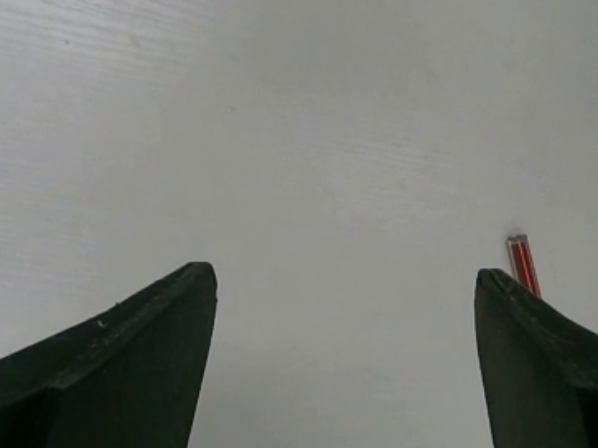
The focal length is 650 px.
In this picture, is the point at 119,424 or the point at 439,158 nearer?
the point at 119,424

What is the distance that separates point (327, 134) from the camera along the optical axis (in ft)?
1.205

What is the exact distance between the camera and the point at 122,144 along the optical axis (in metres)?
0.335

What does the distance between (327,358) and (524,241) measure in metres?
0.149

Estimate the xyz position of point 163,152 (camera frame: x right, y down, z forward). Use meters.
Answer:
(-0.069, -0.037, 0.341)

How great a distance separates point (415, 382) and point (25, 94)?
27.1 centimetres

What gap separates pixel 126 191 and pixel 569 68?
29.5 cm

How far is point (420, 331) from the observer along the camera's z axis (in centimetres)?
39.7

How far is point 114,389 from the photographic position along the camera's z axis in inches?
3.81

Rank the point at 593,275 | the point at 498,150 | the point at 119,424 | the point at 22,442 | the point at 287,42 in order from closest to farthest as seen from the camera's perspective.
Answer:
the point at 22,442 < the point at 119,424 < the point at 287,42 < the point at 498,150 < the point at 593,275

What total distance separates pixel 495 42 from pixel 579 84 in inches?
2.89

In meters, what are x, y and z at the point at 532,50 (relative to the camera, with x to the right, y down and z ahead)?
(0.154, -0.114, 0.406)

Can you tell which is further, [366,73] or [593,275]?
[593,275]

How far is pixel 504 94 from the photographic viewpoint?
1.320 feet

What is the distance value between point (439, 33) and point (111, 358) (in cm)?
33.9

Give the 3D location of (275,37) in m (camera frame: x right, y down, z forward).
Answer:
(-0.012, -0.103, 0.354)

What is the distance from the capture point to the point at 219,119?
13.72 inches

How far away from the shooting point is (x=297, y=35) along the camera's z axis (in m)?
0.358

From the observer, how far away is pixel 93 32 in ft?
1.070

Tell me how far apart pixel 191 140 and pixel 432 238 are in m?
0.156

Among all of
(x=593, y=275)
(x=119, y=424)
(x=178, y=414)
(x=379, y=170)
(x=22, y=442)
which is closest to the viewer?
(x=22, y=442)

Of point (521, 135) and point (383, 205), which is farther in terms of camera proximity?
point (521, 135)

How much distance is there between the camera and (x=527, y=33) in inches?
15.93
